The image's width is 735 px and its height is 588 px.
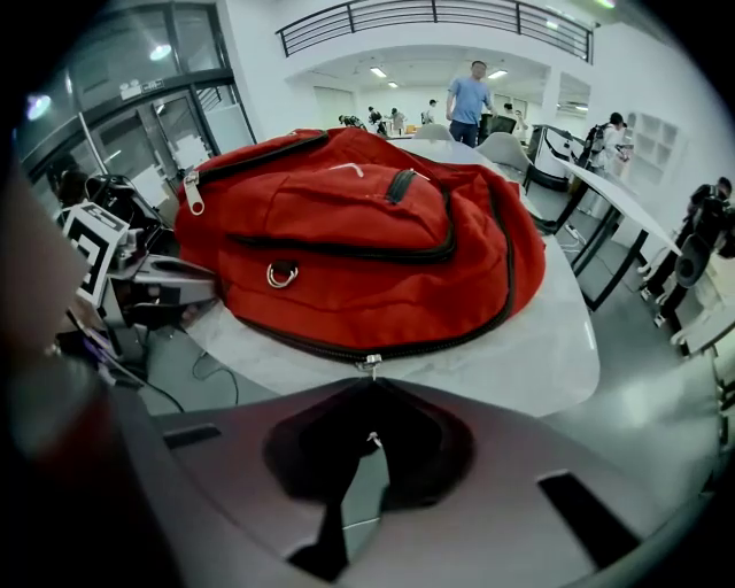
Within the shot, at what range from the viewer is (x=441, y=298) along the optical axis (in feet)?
0.383

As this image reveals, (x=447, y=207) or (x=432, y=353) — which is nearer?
(x=432, y=353)

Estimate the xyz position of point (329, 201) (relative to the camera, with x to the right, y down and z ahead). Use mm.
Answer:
(-39, -77, 133)

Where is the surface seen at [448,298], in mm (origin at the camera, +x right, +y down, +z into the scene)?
(51, 4, 115)

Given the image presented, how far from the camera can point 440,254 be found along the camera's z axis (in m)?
0.135

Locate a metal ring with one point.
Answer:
[280, 276]

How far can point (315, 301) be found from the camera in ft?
0.471

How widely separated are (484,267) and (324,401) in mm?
125

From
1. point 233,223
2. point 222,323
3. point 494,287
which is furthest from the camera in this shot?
point 222,323

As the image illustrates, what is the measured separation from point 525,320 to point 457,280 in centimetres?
7.6

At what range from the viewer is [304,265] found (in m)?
0.157

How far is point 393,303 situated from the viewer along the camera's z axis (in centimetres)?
12.4

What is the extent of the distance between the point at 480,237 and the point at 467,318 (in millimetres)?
65

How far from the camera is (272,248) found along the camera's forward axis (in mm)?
152

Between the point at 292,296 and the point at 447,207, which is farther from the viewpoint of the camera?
the point at 447,207

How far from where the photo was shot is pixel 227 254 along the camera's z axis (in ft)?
0.493

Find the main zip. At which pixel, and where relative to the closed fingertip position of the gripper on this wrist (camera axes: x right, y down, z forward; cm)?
[442,341], offset (5.3, -2.0, 0.4)

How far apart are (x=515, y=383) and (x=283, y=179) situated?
0.251 m

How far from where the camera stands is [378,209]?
0.133m
